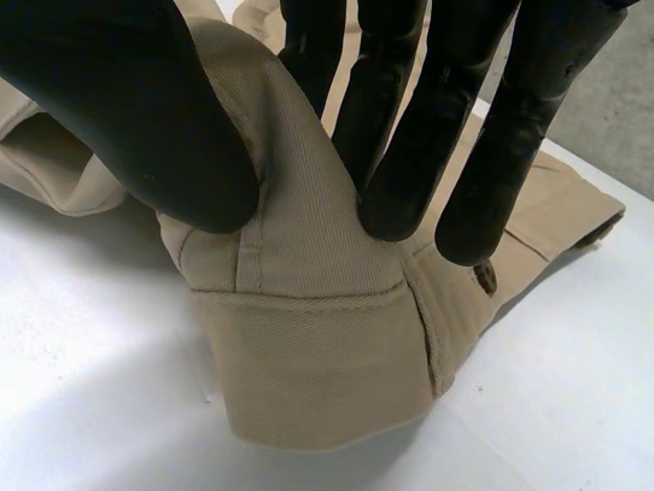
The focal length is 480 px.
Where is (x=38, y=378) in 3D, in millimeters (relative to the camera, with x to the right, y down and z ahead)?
(-90, 42, 146)

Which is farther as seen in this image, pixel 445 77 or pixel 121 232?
pixel 121 232

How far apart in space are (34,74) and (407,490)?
152 millimetres

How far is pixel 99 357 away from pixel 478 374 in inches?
6.02

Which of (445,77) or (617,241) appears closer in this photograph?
(445,77)

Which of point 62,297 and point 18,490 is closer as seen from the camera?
point 18,490

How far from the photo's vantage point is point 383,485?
15.2 centimetres

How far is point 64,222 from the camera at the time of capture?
196mm

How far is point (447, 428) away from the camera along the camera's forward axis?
179mm

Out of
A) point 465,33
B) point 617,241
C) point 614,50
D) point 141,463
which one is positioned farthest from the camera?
point 614,50

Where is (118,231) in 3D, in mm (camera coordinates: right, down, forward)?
(-88, -6, 200)

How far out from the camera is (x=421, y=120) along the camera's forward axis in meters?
0.12

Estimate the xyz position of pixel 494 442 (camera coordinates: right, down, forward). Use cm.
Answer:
(6.4, 7.5, 18.1)

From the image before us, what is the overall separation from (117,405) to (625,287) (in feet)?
1.11

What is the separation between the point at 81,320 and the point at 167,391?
42 millimetres

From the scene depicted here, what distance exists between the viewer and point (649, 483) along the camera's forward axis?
193 millimetres

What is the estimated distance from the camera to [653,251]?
0.43 meters

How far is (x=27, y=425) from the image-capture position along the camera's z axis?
13.4cm

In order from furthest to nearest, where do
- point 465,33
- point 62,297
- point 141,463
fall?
1. point 62,297
2. point 141,463
3. point 465,33

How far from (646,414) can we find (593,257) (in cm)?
15.3

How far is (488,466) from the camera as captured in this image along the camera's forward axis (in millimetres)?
171

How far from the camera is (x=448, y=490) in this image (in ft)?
0.52
